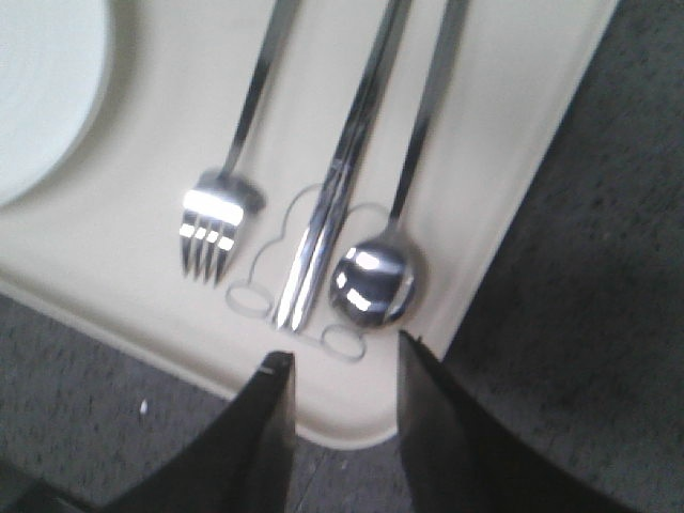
To reach the spoon at pixel (x=376, y=278), the hand has to go right.
The lateral move that lines the hand up with the fork at pixel (x=217, y=205) is 5.7 centimeters to the left.
The approach-axis offset between the TCP and the fork at pixel (x=217, y=205) is 12.4 centimeters.
Viewed through the wrist-mounted camera, the fork at pixel (x=217, y=205) is displaced vertically from the gripper's boresight by 0.5 centimeters up.
With respect to the fingers, the white plate at pixel (x=53, y=42) is located on the left.
